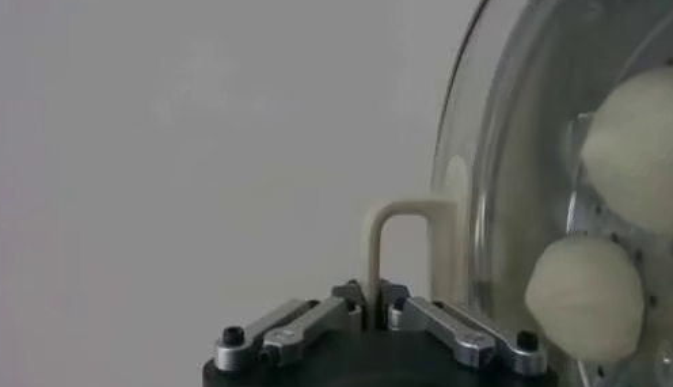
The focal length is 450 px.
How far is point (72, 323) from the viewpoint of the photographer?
49.9 cm

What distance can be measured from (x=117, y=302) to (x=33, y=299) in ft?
0.29

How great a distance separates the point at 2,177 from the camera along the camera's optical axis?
1.569 ft

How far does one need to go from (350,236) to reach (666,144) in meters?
0.36

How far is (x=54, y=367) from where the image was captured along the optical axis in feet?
1.64

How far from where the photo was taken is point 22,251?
0.49 meters

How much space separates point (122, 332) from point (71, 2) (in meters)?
0.36

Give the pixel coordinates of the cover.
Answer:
[512, 131]

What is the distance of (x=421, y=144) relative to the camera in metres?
0.50

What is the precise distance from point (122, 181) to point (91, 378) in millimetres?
220

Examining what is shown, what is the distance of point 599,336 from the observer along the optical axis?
9.52 inches

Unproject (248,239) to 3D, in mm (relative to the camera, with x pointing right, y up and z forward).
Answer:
(-97, -51, 504)

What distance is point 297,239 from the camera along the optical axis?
1.659 feet

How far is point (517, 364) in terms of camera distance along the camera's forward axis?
14.9 cm

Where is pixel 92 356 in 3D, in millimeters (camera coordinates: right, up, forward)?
(-268, -179, 502)
